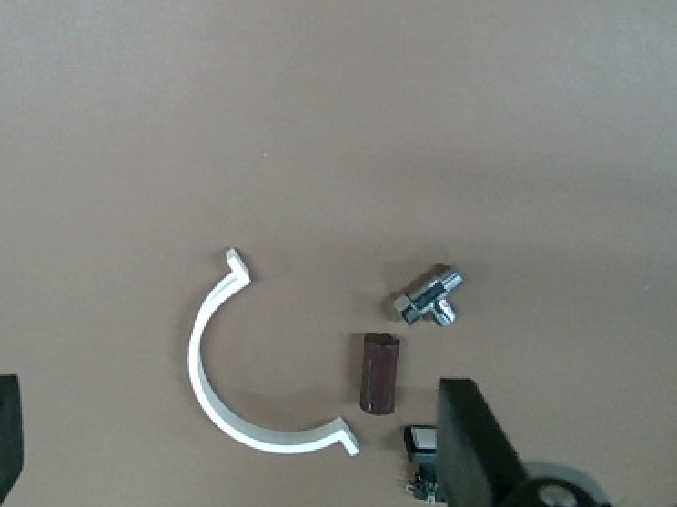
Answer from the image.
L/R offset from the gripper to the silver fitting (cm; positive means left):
-13
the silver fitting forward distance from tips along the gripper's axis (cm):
41
